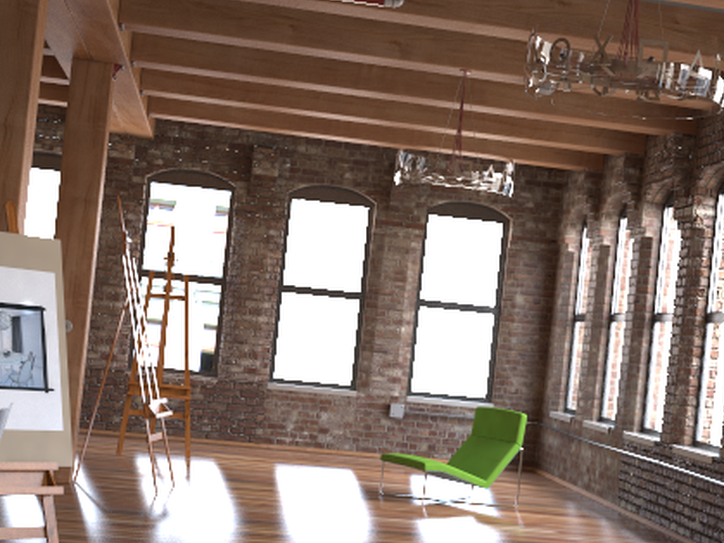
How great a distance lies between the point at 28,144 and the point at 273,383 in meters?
9.50

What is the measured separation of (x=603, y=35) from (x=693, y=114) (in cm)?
77

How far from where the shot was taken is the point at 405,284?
16509mm

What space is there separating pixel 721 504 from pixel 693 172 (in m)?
2.77

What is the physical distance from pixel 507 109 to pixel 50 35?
11.2ft

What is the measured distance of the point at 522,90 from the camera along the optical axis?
11768 millimetres

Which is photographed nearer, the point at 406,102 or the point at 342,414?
the point at 406,102

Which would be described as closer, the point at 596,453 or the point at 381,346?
the point at 596,453

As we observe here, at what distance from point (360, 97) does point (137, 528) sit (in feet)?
16.5

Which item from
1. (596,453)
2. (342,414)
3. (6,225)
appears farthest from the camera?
(342,414)

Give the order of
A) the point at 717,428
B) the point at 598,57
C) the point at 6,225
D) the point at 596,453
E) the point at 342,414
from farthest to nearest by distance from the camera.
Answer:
the point at 342,414 > the point at 596,453 > the point at 717,428 > the point at 6,225 > the point at 598,57

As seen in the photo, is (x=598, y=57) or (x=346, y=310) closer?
(x=598, y=57)

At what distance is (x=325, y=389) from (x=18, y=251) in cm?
1012

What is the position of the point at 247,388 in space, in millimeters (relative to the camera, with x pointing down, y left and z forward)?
(1236, 1192, 16316)

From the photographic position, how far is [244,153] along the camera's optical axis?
644 inches

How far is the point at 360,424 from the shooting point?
16.4 metres

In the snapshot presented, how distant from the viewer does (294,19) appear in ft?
33.3

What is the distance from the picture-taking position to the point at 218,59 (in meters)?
11.6

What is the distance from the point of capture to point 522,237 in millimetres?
16607

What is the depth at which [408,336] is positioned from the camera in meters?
16.6

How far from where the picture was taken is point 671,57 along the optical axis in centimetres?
558

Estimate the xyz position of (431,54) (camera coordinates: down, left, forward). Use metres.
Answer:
(-1.43, -0.46, 10.22)

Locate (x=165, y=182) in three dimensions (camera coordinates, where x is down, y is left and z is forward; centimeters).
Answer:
(-93, 205, 1647)
